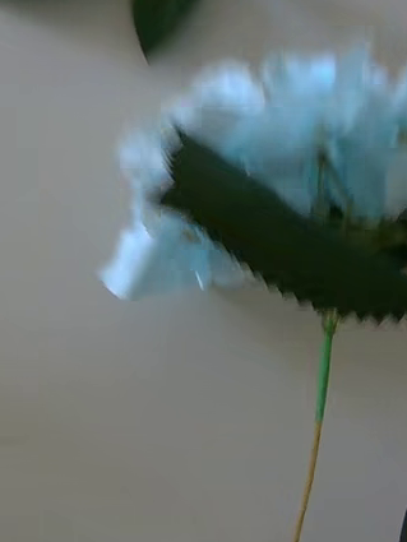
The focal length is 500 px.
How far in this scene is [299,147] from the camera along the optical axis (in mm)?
159

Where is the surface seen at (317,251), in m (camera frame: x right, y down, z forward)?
(0.030, -0.005, 0.137)

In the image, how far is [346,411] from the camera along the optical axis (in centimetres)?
26.4

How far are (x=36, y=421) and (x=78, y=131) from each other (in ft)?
0.46

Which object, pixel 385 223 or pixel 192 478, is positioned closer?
pixel 385 223

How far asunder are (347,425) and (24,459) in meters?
0.16

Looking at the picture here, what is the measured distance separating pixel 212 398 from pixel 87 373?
0.06 m

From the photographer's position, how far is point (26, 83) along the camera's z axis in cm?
23.4

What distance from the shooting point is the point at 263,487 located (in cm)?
25.5

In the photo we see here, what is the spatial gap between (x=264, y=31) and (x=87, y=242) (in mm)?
141

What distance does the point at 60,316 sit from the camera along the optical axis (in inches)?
9.31

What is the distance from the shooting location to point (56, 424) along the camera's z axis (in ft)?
0.77

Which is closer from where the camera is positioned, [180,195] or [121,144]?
[180,195]

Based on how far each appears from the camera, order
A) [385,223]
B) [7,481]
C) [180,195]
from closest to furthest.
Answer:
[180,195]
[385,223]
[7,481]

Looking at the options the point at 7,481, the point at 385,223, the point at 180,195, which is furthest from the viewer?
the point at 7,481

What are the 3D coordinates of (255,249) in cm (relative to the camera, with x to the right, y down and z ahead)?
(1.4, -0.6, 13.8)

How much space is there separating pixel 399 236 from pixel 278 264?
0.200ft

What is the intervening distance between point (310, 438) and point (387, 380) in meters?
0.05

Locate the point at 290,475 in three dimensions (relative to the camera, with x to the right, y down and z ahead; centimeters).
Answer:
(4.4, 10.5, 25.8)

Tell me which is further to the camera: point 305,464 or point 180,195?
point 305,464

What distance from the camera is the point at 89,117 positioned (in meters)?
0.24

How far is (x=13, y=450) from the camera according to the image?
232 millimetres

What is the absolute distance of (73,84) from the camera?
238mm
